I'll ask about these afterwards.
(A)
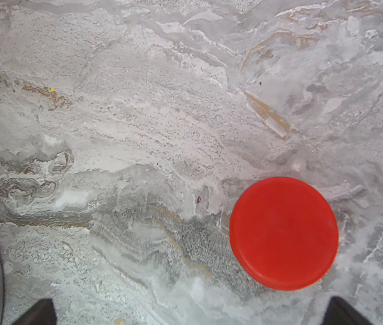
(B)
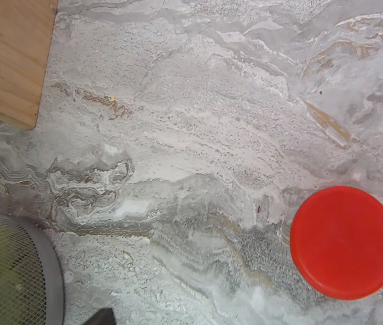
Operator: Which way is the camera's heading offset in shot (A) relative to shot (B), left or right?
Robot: Right
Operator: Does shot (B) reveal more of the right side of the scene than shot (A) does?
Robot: No
